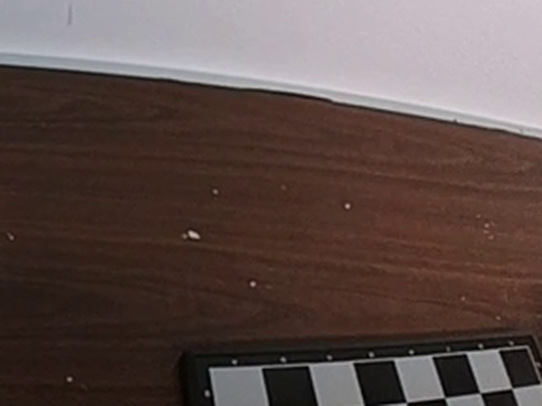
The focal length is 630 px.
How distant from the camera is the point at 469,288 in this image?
0.500 meters

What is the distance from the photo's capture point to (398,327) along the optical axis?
44.9 cm

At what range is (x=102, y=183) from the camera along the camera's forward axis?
452 mm

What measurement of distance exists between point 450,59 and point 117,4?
1.121 ft

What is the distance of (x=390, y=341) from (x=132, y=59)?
0.339 meters

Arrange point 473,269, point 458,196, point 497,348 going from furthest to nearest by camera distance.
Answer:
point 458,196 → point 473,269 → point 497,348

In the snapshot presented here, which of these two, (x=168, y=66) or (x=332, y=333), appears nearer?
(x=332, y=333)

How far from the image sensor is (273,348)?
0.405m

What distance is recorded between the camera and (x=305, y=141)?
0.555 meters

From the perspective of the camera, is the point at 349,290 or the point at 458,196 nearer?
the point at 349,290

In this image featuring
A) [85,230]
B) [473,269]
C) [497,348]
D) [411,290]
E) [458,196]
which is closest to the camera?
[85,230]

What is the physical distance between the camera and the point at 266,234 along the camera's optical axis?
1.539 ft

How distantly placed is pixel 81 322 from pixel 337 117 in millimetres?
324

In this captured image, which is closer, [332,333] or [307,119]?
[332,333]

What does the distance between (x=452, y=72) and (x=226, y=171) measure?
301 mm

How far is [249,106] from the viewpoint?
564 mm

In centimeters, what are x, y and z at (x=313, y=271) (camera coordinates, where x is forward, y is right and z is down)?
(45.8, 3.1, 4.9)

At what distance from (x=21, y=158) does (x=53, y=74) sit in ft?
0.349

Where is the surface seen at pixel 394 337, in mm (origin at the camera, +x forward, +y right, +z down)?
(443, 90, 95)

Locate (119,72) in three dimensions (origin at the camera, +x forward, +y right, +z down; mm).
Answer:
(555, -135, -119)

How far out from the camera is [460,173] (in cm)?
59.9

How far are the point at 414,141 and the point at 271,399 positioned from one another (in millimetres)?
334

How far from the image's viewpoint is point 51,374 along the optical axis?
34.3cm
